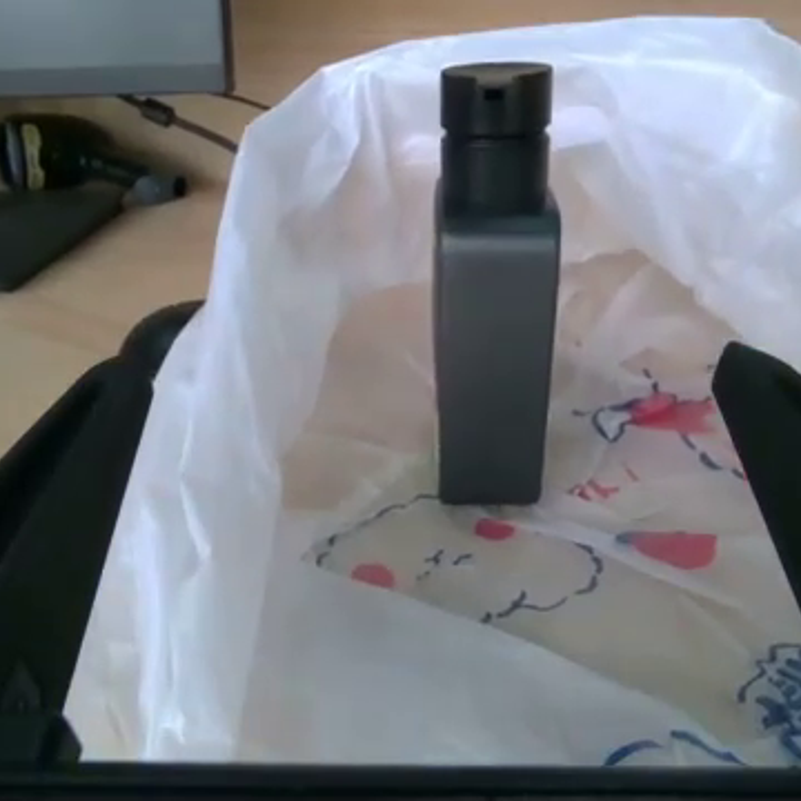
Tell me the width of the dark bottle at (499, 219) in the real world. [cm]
Around 3.8 cm, I'd say.
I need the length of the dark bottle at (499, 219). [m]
0.152 m end to end.
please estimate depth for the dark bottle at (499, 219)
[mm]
Close to 225 mm.
